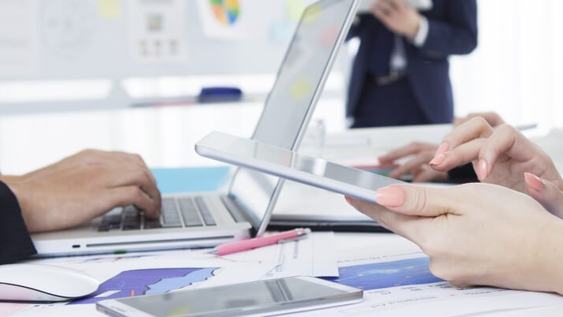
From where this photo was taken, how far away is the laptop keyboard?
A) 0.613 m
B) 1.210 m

B

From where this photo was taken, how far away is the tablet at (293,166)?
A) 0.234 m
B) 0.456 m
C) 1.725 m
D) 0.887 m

D

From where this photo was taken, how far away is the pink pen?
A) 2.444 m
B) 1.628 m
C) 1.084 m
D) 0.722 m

C

